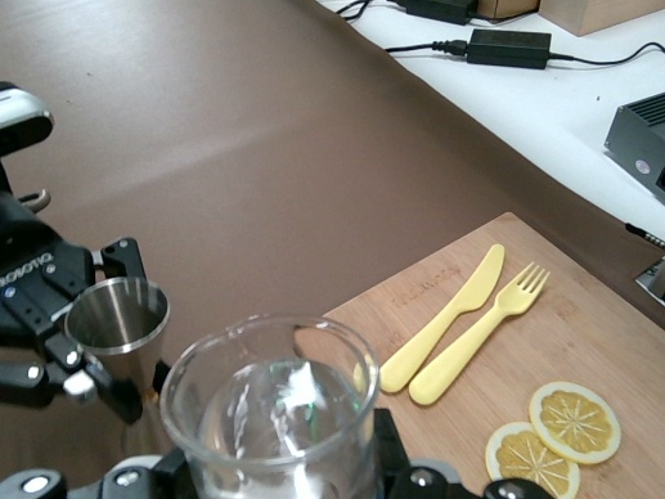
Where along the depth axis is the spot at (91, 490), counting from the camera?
0.109 m
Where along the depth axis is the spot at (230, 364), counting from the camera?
0.149 m
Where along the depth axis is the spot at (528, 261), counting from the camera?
0.437 m
